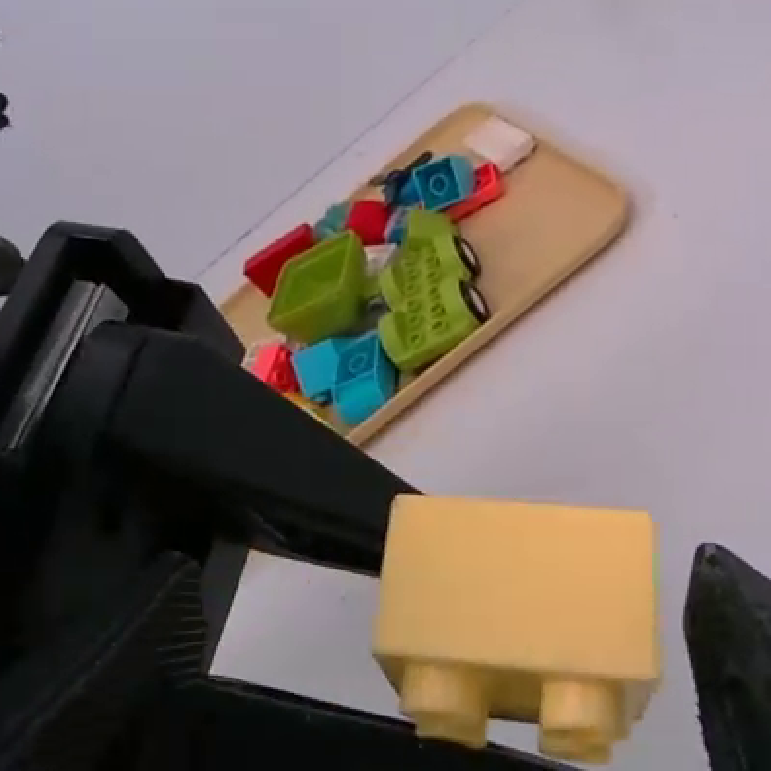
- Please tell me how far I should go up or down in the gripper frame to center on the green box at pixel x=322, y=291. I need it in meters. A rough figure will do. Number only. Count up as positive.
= -0.13
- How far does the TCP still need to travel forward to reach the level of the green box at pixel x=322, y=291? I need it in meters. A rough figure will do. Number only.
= 0.39
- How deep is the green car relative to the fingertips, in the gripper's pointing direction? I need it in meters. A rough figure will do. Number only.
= 0.34
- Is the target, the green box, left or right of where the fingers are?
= left
